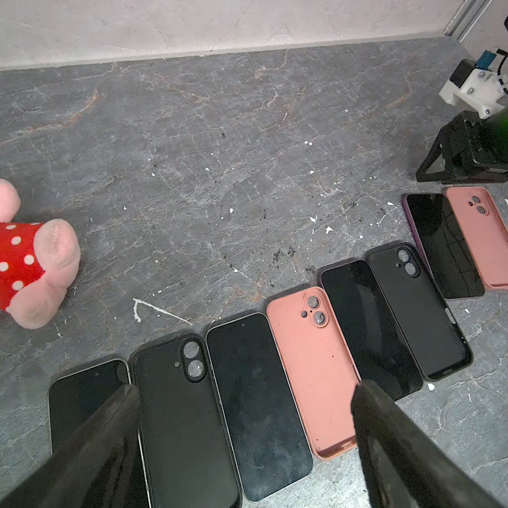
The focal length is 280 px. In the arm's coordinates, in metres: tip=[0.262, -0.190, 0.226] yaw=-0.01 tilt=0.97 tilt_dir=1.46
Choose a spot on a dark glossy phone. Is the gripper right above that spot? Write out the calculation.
Dark glossy phone: at (266, 432)
Spot straight below the gripper: (218, 406)
Error right in the picture ≈ 0.047 m
Error up in the picture ≈ -0.022 m
Picture right, in the arm's axes = (cos(yaw), sin(yaw)) = (cos(-0.01), sin(-0.01)) = (1.000, -0.010)
Picture up, in the arm's axes = (-sin(yaw), cos(yaw)) = (0.010, 1.000)
Move = error right × picture right + error up × picture up = 0.047 × (1.000, -0.010) + (-0.022) × (0.010, 1.000) = (0.047, -0.022) m
Target = tip + move = (0.262, -0.190) + (0.047, -0.022) = (0.309, -0.212) m
Length of the move = √(0.047² + (-0.022)²) = 0.052 m
Lined up (within 0.02 m)? 0.052 ≥ 0.02, so no
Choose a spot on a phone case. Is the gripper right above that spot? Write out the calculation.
Phone case: at (314, 353)
Spot straight below the gripper: (218, 406)
Error right in the picture ≈ 0.103 m
Error up in the picture ≈ 0.047 m
Picture right, in the arm's axes = (cos(yaw), sin(yaw)) = (cos(-0.01), sin(-0.01)) = (1.000, -0.010)
Picture up, in the arm's axes = (-sin(yaw), cos(yaw)) = (0.010, 1.000)
Move = error right × picture right + error up × picture up = 0.103 × (1.000, -0.010) + 0.047 × (0.010, 1.000) = (0.103, 0.046) m
Target = tip + move = (0.262, -0.190) + (0.103, 0.046) = (0.365, -0.144) m
Length of the move = √(0.103² + 0.046²) = 0.113 m
Lined up (within 0.02 m)? 0.113 ≥ 0.02, so no
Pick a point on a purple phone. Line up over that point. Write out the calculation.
Purple phone: at (441, 244)
Spot straight below the gripper: (218, 406)
Error right in the picture ≈ 0.300 m
Error up in the picture ≈ 0.184 m
Picture right, in the arm's axes = (cos(yaw), sin(yaw)) = (cos(-0.01), sin(-0.01)) = (1.000, -0.010)
Picture up, in the arm's axes = (-sin(yaw), cos(yaw)) = (0.010, 1.000)
Move = error right × picture right + error up × picture up = 0.300 × (1.000, -0.010) + 0.184 × (0.010, 1.000) = (0.302, 0.181) m
Target = tip + move = (0.262, -0.190) + (0.302, 0.181) = (0.564, -0.009) m
Length of the move = √(0.302² + 0.181²) = 0.352 m
Lined up before the move (within 0.02 m)? 0.352 ≥ 0.02, so no
